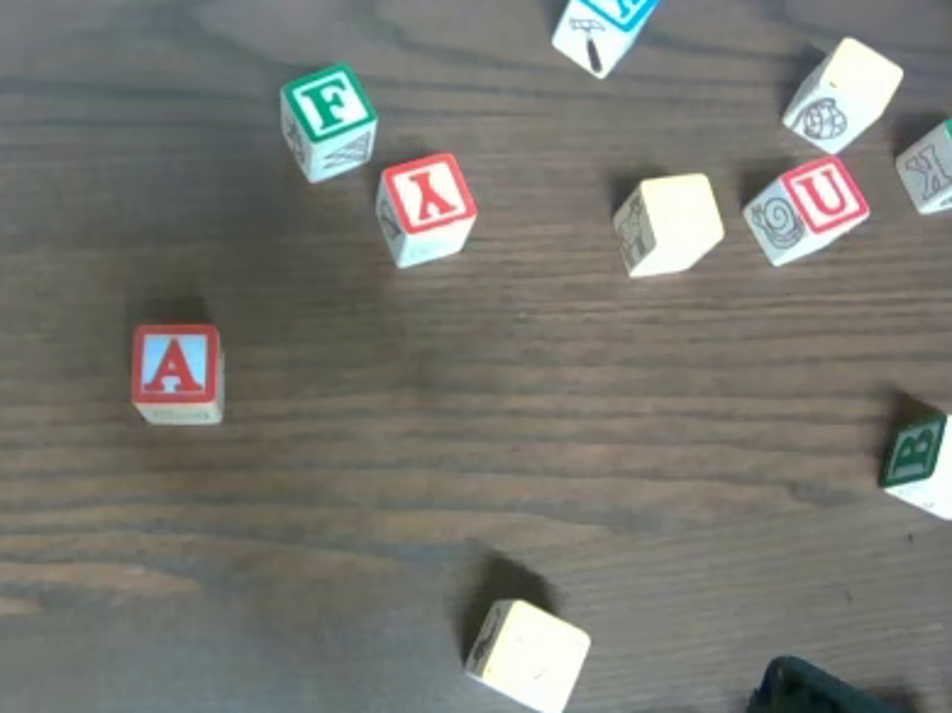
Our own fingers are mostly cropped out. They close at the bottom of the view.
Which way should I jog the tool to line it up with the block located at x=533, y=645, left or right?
right
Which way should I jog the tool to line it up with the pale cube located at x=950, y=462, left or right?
right
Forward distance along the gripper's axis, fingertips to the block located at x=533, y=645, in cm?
14.0
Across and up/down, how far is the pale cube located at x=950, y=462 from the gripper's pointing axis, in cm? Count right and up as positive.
22.8, -7.5
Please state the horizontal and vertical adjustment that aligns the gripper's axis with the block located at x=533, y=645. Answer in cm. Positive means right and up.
5.9, -11.7
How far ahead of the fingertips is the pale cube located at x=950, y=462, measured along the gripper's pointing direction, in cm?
19.5
